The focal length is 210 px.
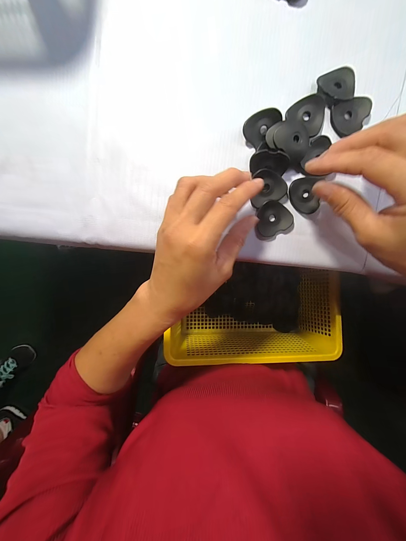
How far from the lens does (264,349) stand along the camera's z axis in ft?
1.24

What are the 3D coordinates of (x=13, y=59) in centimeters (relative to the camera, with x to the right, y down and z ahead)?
(-18.7, -20.9, 21.1)

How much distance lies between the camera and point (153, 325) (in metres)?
0.20

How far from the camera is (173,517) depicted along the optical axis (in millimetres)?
138

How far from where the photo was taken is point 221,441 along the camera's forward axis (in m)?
0.18

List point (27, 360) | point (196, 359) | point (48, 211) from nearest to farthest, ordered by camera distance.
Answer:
1. point (48, 211)
2. point (196, 359)
3. point (27, 360)

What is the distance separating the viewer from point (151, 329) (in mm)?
200

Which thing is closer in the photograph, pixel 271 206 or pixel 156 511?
pixel 156 511

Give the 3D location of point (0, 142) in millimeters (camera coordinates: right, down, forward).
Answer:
(-209, -132, 221)

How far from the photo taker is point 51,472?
17.5cm

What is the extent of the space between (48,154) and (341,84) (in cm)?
29.3

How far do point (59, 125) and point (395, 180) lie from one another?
11.66 inches

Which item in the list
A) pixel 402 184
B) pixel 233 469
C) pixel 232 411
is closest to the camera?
pixel 402 184

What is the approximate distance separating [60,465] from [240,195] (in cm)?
26.9

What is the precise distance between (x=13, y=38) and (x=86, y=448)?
15.83 inches

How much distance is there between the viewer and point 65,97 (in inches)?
8.50

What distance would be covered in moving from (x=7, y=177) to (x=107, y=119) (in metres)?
0.12

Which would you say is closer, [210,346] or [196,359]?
[196,359]

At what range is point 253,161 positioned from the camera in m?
0.20

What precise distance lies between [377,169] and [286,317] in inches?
14.43

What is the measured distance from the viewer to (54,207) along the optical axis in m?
0.23

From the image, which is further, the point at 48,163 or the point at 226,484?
the point at 48,163

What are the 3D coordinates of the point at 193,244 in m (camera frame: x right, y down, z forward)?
(-0.007, -0.019, 0.153)
